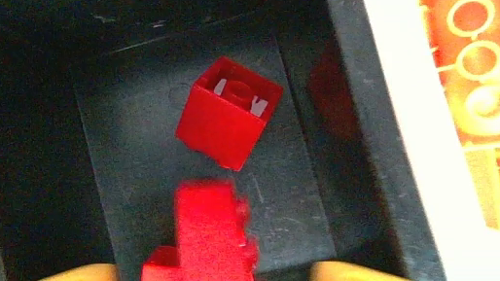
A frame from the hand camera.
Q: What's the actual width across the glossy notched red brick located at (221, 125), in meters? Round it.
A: 0.03 meters
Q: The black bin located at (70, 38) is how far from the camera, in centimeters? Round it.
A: 15 centimeters
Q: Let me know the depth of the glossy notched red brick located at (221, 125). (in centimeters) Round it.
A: 15 centimeters
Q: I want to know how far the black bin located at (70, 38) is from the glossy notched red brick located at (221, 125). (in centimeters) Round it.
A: 7 centimeters
